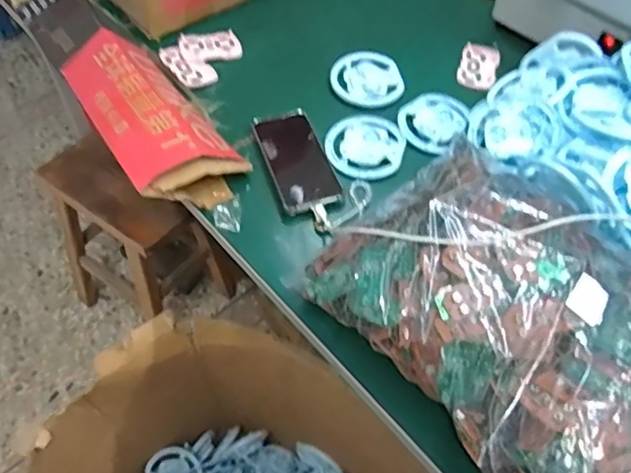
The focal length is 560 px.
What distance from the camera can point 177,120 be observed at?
68.1cm

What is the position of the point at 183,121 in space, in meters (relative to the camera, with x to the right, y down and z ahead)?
(-0.160, -0.139, 0.686)

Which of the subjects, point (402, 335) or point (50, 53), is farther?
point (50, 53)

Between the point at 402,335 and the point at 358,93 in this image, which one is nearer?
the point at 402,335

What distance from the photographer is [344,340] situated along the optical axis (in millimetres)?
596

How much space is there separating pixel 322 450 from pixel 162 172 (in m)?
0.673

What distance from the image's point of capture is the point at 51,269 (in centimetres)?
148.3

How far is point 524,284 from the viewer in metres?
0.511

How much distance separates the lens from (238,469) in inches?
42.30

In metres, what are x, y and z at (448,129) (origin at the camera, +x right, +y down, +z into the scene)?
(0.180, -0.146, 0.768)

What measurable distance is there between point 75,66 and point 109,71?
0.224ft

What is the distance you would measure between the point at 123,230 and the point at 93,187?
99 mm

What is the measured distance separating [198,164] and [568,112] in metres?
0.459

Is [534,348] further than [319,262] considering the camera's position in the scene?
No

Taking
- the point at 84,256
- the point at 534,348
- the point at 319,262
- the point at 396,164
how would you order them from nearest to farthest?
the point at 534,348 → the point at 319,262 → the point at 396,164 → the point at 84,256

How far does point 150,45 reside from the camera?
858 millimetres

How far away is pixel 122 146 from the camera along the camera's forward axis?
66.8 centimetres

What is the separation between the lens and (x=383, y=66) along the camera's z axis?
0.838 meters

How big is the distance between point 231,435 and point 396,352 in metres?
0.785

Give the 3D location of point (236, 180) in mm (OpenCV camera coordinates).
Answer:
(-98, -70, 707)

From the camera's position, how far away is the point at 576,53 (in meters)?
0.751

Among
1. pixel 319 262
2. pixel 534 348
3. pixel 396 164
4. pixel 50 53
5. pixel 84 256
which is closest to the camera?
pixel 534 348

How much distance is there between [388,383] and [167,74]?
1.742 feet
